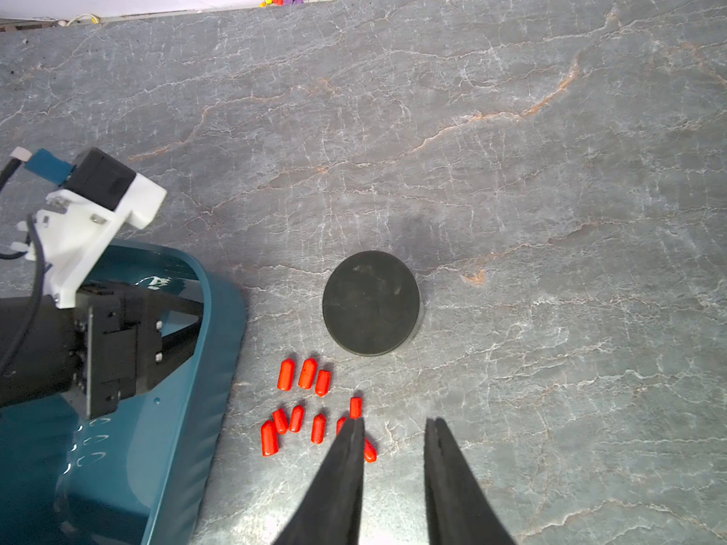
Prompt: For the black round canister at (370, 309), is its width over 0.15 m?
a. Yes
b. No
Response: b.

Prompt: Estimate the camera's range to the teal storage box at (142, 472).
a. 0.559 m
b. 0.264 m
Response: b.

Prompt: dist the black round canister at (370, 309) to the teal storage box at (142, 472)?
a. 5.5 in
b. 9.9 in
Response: b.

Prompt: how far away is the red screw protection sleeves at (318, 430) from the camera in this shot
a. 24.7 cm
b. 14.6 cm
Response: a.

